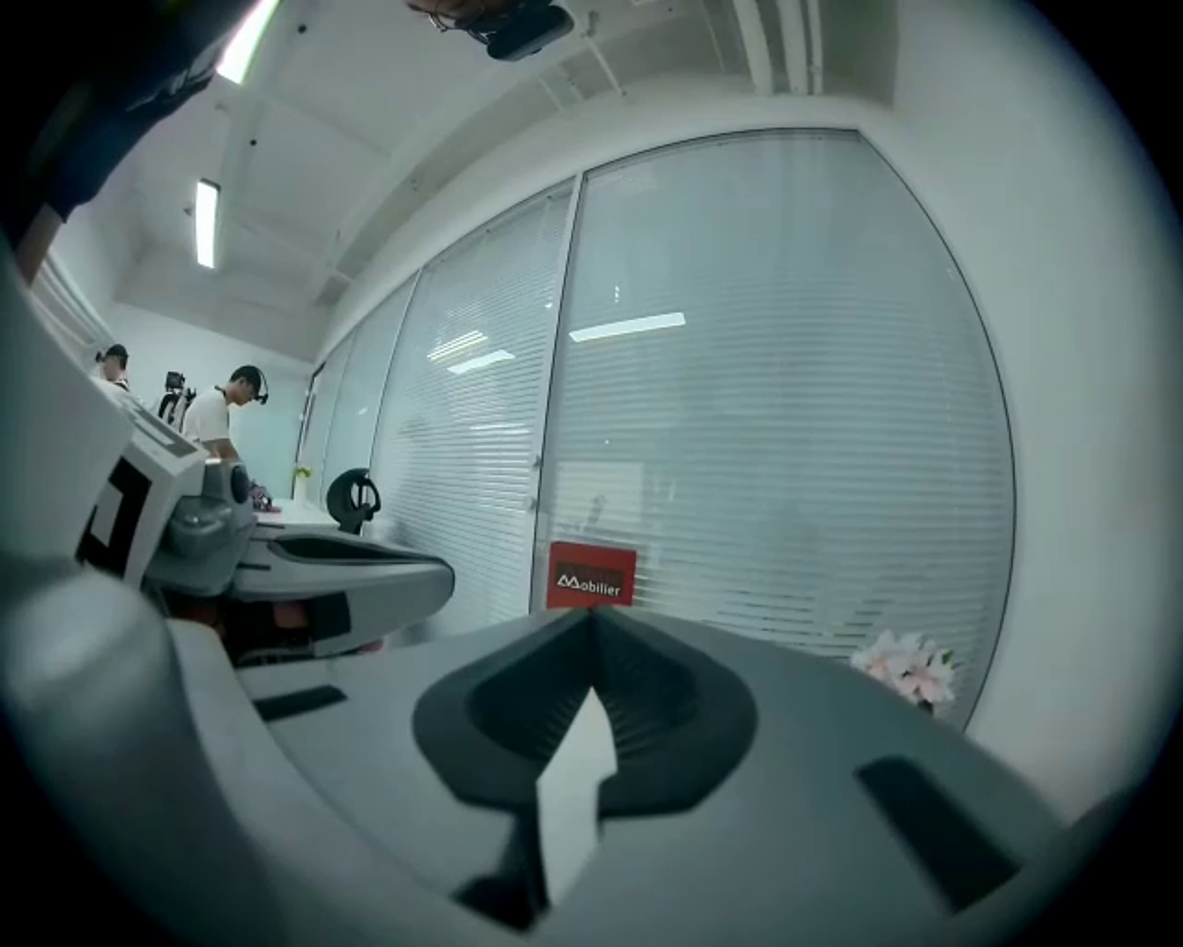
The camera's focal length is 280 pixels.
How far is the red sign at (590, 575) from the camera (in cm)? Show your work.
Physical size ≈ 17.3 cm
Edges: (547, 573), (634, 579)
Apparent size = √((634 - 547)² + (579 - 573)²) = 87 px
Distance = focal length × physical size / apparent size = 280 × 17.3 / 87 = 55.7 cm
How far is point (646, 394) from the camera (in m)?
0.590
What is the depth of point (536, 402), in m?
0.722
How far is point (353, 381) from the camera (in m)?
1.534
